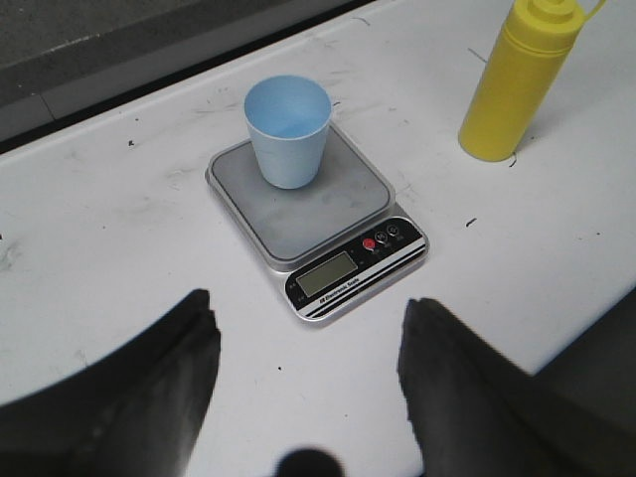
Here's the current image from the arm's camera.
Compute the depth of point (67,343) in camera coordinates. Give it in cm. 41.3 centimetres.
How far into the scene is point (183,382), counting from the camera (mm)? Estimated at 94 millimetres.
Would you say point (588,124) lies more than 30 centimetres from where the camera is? Yes
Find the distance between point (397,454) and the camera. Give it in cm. About 37.2 centimetres.
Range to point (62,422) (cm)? That's 6.5 centimetres.
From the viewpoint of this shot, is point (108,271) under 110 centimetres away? Yes
